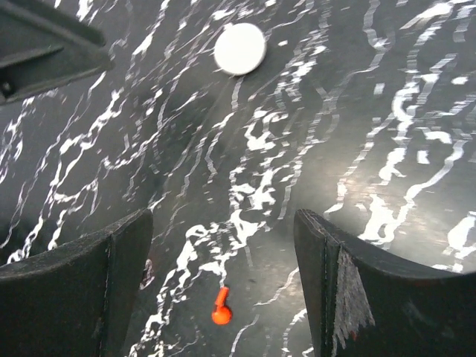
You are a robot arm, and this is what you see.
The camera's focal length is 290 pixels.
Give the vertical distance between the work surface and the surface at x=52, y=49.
13.4cm

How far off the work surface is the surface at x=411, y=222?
0.0cm

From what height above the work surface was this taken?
26.9cm

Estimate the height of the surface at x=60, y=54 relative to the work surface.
12.8cm

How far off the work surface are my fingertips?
13.0cm

